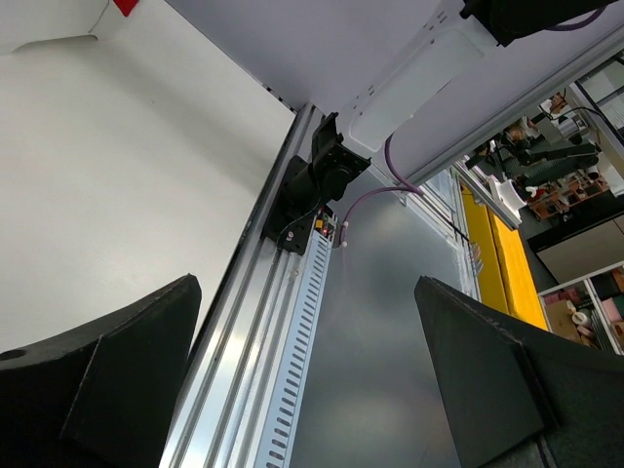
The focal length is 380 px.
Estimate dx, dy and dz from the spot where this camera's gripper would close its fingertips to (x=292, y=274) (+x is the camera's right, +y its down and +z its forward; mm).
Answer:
(-26, 32, 375)

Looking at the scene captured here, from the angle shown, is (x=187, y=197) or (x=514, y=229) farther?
(x=514, y=229)

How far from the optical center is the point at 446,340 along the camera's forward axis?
11.9cm

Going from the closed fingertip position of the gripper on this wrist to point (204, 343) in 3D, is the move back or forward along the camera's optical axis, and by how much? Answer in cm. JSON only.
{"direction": "forward", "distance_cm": 24.4}

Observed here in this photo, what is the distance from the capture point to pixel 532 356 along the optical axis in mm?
74

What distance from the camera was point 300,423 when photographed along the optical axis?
41.9 cm

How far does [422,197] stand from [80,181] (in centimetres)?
79.4

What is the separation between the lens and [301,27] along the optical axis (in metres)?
0.715

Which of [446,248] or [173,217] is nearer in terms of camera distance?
[173,217]

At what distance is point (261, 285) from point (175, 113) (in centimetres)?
27.1

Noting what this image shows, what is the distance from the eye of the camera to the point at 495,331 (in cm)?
9.0

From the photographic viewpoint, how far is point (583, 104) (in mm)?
847

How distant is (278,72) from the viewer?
0.781m

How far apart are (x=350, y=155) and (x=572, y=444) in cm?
46.2

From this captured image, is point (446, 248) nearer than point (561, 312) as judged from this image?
Yes

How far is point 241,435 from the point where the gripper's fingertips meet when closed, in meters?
0.288

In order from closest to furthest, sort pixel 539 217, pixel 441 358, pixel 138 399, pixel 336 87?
1. pixel 138 399
2. pixel 441 358
3. pixel 336 87
4. pixel 539 217

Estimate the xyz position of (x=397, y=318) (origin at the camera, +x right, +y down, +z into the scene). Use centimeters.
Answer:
(14.2, 13.7, 64.3)

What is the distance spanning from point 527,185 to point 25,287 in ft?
4.813

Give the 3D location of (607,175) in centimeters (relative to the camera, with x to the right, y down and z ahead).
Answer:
(373.8, -79.4, 476.8)

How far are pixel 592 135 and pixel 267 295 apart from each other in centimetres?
88.8

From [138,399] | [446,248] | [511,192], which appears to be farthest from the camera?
[511,192]

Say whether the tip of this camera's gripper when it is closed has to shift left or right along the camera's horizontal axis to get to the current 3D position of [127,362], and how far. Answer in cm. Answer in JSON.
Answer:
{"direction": "left", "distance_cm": 4.3}

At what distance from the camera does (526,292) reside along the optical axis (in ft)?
8.661

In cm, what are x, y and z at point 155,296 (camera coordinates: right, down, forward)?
(-4.9, 1.9, 11.8)

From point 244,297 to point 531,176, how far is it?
126.0 centimetres

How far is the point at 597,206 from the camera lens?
4.493 metres
